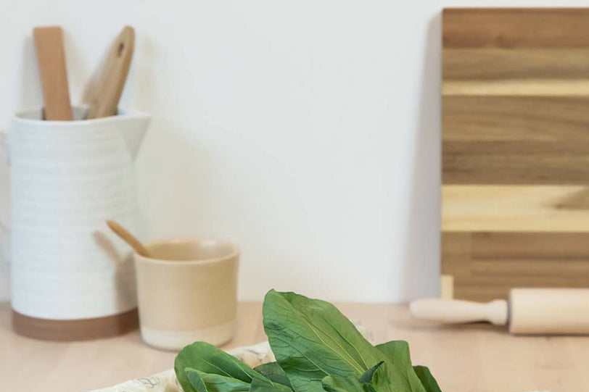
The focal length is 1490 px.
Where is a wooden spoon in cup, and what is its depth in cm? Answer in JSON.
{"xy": [129, 238], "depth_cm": 126.4}
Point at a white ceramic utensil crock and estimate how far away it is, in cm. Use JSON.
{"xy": [72, 224], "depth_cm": 126.6}
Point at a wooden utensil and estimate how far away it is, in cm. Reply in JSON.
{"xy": [53, 73], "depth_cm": 129.6}
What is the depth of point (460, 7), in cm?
132.0
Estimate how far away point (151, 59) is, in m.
1.344
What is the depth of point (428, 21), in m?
1.329
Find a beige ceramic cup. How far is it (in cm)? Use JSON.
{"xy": [186, 292], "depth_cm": 124.7}
